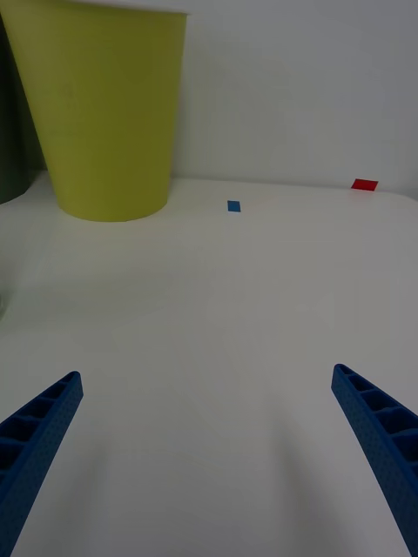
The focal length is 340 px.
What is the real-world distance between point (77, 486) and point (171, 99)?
399 mm

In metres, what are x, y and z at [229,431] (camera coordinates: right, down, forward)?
(0.016, 0.100, 0.227)

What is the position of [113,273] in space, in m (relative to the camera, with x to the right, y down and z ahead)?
(-0.096, -0.008, 0.358)

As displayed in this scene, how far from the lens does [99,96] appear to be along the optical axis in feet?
1.136

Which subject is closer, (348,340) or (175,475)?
(175,475)

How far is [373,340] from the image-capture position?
307mm

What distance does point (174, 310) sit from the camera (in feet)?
1.049

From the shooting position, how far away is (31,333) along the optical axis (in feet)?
0.925

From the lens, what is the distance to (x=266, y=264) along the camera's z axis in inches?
15.59

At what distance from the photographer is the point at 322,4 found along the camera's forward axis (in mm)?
454

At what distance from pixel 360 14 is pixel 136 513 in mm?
615

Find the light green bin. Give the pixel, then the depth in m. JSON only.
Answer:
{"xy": [108, 113], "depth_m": 0.359}

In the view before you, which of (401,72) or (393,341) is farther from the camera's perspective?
(401,72)

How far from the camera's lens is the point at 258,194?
565 mm

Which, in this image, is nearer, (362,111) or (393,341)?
(393,341)

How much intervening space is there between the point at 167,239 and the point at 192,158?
0.728 ft

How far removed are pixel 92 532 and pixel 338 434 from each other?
0.527ft

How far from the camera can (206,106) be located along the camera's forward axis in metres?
0.528
